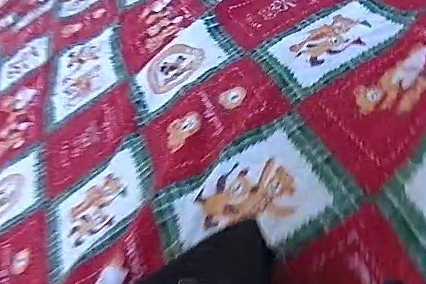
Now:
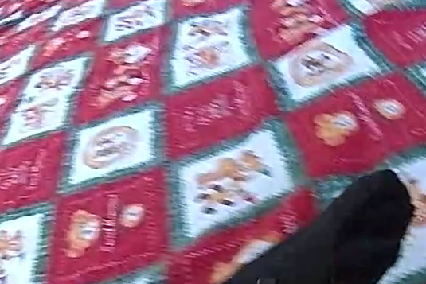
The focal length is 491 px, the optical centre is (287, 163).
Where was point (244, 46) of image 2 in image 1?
[113, 66]
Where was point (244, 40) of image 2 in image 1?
[114, 60]
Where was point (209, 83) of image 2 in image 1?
[83, 112]
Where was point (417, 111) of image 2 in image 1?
[257, 93]
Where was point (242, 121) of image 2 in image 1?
[107, 144]
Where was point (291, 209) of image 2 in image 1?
[137, 227]
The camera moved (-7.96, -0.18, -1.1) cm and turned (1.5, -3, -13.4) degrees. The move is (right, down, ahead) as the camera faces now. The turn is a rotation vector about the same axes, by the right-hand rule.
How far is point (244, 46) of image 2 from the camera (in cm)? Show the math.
Same point in image 1: (113, 66)
Lens distortion: too large to triangulate
Depth ≈ 47.9 cm
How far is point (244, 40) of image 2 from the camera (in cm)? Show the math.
Same point in image 1: (114, 60)
Lens distortion: too large to triangulate
Depth ≈ 48.7 cm
